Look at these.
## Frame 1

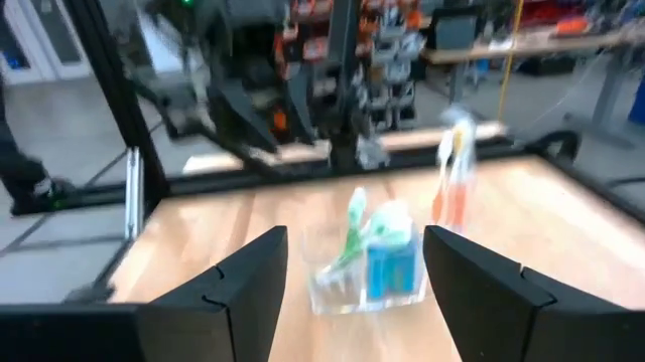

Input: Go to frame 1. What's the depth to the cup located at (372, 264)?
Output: 33.2 centimeters from the camera.
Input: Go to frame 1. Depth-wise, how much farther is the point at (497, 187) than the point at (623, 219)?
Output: The point at (497, 187) is farther by 9.6 centimeters.
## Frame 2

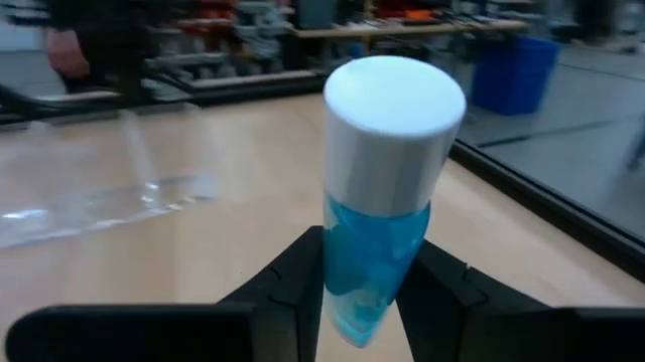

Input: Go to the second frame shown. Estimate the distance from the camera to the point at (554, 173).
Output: Roughly 209.1 centimeters from the viewpoint.
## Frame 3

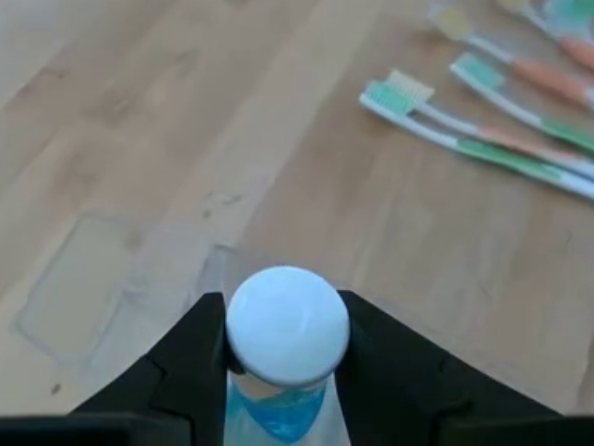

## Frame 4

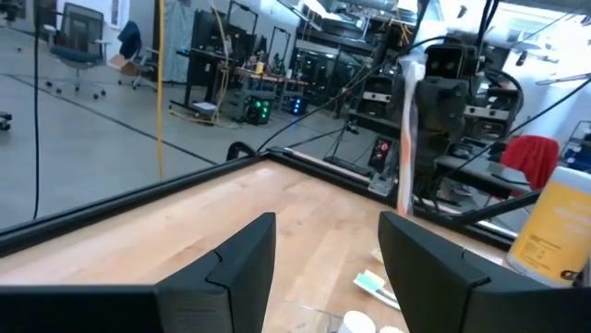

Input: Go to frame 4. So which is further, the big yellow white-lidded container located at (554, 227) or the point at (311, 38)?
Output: The point at (311, 38) is more distant.
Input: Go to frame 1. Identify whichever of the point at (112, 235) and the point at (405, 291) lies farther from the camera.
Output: The point at (112, 235) is farther.
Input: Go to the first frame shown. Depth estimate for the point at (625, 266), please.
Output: Somewhere near 37.1 centimeters.
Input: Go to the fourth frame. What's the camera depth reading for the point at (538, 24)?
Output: I'd estimate 452.2 centimeters.
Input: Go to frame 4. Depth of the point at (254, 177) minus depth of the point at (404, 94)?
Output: The point at (254, 177) sits 35.6 centimeters further back.
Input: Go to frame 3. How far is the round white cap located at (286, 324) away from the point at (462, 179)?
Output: Straight line: 25.3 centimeters.
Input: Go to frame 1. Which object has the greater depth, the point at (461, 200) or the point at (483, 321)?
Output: I'd go with the point at (461, 200).
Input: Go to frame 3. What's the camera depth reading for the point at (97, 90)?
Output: 32.7 centimeters.
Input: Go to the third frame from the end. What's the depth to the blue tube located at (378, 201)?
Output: 6.1 centimeters.
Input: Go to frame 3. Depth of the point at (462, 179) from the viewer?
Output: It's about 31.8 centimeters away.
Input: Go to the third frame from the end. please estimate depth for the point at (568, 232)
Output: Roughly 27.4 centimeters from the viewpoint.
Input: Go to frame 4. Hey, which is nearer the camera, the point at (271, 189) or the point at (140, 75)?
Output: The point at (271, 189) is the nearer one.
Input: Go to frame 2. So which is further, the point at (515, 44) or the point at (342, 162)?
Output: The point at (515, 44) is more distant.
